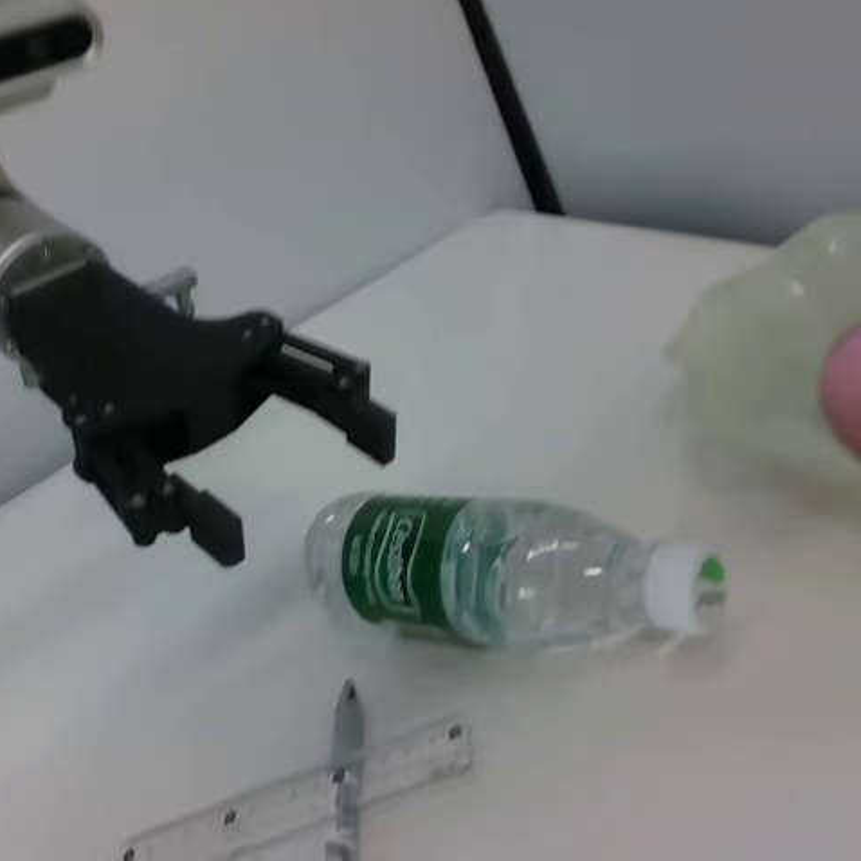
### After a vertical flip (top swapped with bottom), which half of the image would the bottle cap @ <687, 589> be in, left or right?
right

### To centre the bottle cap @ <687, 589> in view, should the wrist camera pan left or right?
right

